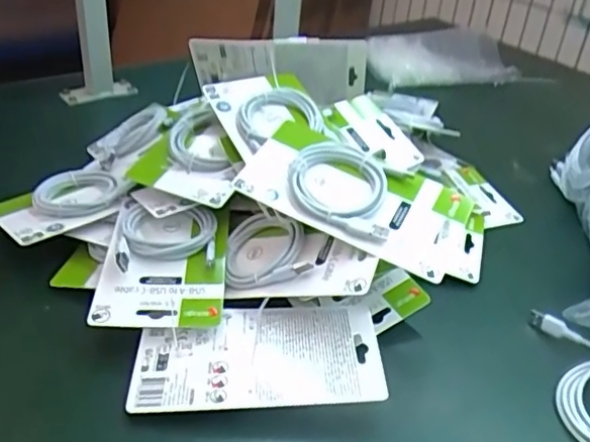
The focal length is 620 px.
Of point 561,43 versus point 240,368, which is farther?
point 561,43

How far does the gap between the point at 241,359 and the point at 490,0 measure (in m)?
1.15

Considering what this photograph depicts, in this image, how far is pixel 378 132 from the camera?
0.58 meters

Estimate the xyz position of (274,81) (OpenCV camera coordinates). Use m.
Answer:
(-0.019, -0.130, 0.574)

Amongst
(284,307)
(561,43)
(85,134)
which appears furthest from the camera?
(561,43)

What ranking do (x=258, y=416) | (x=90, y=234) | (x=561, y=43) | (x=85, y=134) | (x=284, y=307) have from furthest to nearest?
(x=561, y=43) > (x=85, y=134) > (x=90, y=234) > (x=284, y=307) > (x=258, y=416)

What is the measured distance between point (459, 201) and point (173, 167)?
253 mm

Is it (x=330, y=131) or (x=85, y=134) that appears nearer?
(x=330, y=131)

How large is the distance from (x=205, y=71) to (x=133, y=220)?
0.559ft

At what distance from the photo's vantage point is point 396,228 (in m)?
0.48

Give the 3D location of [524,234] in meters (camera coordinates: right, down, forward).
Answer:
(0.234, 0.014, 0.627)

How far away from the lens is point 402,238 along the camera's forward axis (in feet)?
1.55

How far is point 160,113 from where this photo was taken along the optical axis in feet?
2.10

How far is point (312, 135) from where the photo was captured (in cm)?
52.0

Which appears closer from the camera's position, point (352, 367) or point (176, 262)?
point (352, 367)

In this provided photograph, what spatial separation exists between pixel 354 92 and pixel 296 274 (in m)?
0.23

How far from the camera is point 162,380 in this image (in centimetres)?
44.6

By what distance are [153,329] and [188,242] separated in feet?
0.28

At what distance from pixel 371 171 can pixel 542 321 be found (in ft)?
0.63

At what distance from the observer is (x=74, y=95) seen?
2.759ft

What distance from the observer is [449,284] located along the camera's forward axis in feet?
1.79

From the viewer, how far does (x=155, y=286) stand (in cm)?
50.0

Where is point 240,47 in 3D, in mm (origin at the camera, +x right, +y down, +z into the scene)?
(-49, -156, 556)
